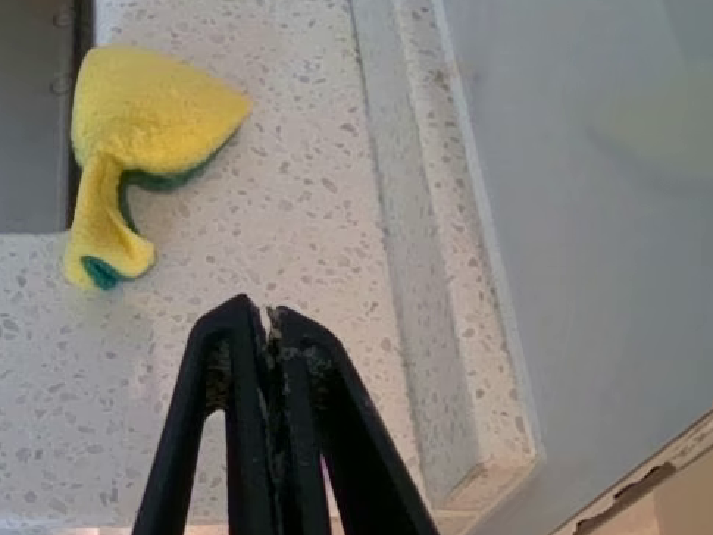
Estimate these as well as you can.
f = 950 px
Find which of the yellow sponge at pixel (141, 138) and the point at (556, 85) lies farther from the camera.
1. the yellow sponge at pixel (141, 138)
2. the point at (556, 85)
1
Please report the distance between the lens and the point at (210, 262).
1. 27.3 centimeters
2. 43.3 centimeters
1
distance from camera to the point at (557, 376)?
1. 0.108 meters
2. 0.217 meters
2
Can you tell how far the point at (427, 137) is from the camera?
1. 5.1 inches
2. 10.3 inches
2
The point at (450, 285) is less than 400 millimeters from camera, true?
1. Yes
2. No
1
